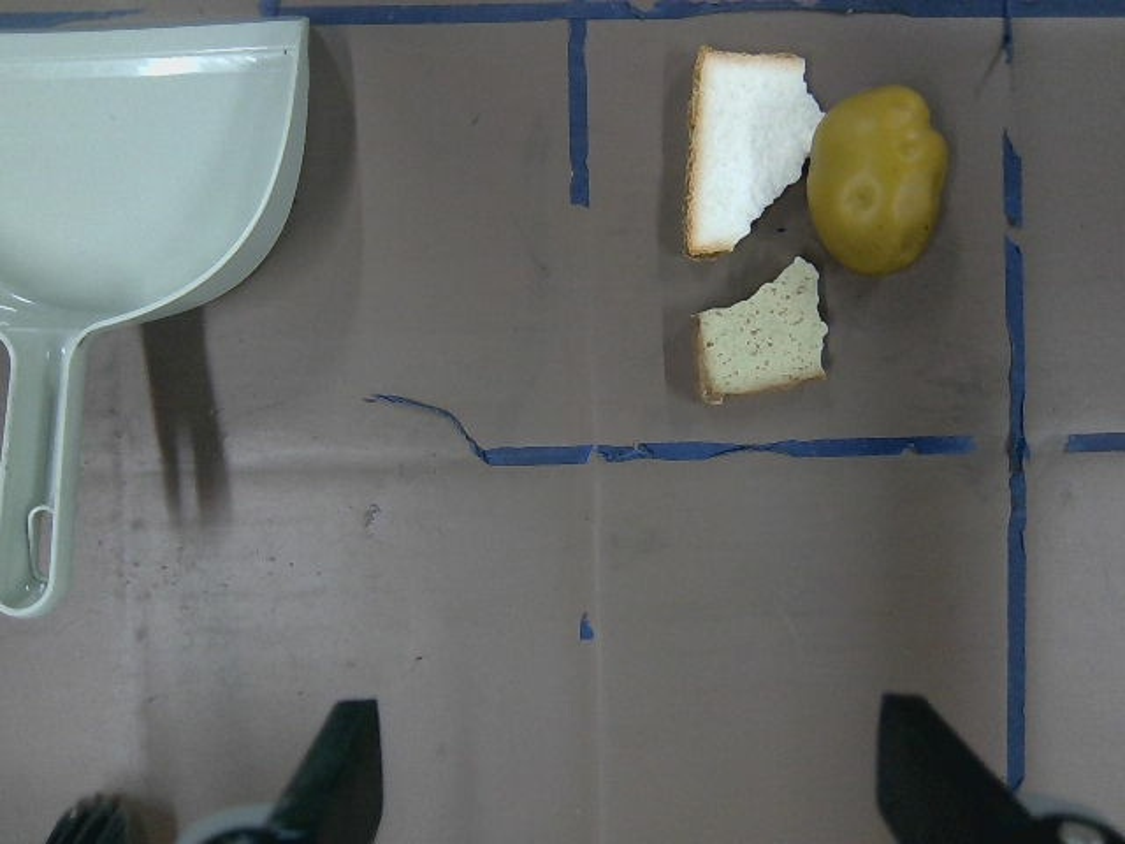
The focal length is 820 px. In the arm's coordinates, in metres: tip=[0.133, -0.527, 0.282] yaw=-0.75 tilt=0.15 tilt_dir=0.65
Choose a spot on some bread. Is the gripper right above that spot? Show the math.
Bread: pixel (756, 115)
Where the gripper would land: (577, 547)
Gap right in the picture: about 0.097 m
Gap up in the picture: about 0.224 m
Picture right, in the arm's axes = (cos(yaw), sin(yaw)) = (cos(-0.75), sin(-0.75)) = (0.732, -0.682)
Picture up, in the arm's axes = (-sin(yaw), cos(yaw)) = (0.682, 0.732)
Move = gap right * picture right + gap up * picture up = 0.097 * (0.732, -0.682) + 0.224 * (0.682, 0.732) = (0.224, 0.098) m
Target = tip + move = (0.133, -0.527) + (0.224, 0.098) = (0.357, -0.429) m
Distance to move = sqrt(0.224^2 + 0.098^2) = 0.244 m
Lined up (within 0.02 m)? 0.244 >= 0.02, so no
